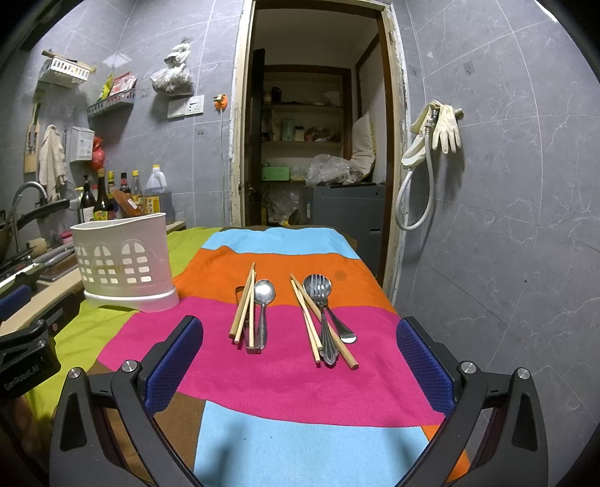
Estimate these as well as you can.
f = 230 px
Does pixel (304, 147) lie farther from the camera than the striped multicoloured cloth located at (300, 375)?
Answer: Yes.
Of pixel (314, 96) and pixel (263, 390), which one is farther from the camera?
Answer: pixel (314, 96)
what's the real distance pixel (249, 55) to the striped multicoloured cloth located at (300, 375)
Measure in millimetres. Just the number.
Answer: 1183
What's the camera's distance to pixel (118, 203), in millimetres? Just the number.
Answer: 670
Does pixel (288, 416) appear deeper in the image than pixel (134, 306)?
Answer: No.
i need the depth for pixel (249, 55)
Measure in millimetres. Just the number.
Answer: 760
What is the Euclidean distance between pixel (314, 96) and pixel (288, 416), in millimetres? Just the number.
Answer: 2405
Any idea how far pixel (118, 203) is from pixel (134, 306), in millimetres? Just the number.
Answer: 666
